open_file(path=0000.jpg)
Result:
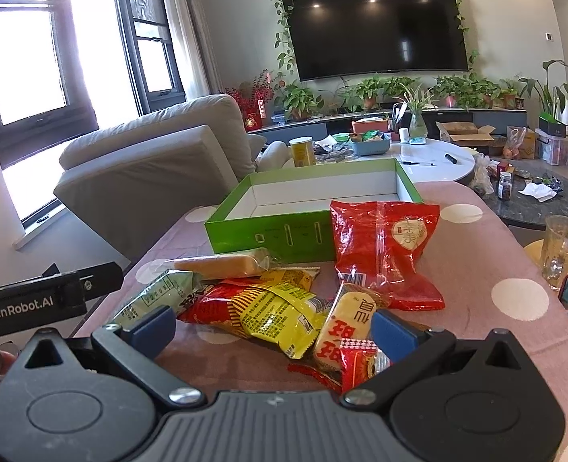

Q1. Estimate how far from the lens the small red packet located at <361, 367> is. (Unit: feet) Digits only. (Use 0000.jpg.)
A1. 0.6

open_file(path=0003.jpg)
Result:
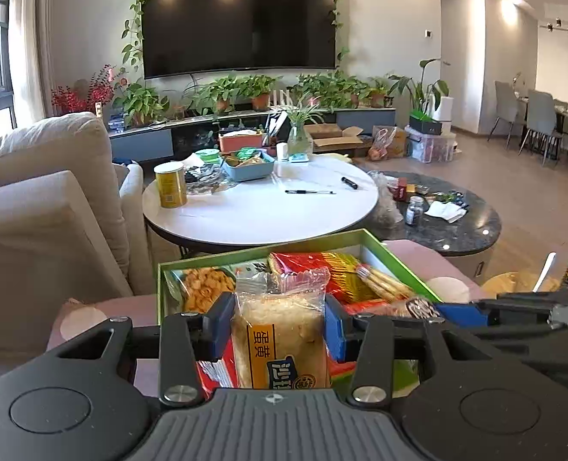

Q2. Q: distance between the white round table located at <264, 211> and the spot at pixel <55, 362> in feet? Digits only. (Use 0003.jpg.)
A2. 2.6

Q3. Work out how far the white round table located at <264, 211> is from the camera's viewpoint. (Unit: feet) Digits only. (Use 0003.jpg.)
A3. 2.8

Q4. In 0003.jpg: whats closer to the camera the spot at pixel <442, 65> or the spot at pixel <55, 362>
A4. spot at pixel <55, 362>

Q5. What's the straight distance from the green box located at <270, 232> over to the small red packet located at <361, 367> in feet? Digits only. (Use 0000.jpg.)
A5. 0.7

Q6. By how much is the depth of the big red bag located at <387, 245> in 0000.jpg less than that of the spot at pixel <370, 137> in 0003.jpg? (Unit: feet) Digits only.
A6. 7.6

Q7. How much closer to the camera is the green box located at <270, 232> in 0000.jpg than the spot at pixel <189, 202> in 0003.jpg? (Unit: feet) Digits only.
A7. 1.8

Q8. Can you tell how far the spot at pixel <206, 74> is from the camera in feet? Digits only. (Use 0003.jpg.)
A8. 7.2

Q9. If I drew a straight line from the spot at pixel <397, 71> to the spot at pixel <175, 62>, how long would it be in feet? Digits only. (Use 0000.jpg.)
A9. 6.2

